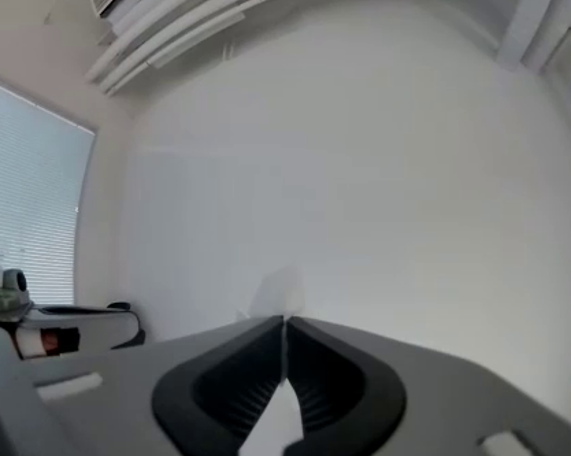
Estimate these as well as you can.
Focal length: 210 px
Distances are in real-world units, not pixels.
The straight-line distance between the spot at x=456, y=282 and the spot at x=169, y=299 is 1.29 m.
The range from the camera to the spot at x=169, y=299 is 1.00 m.
The distance between the lens and the spot at x=325, y=233 is 0.77 m.
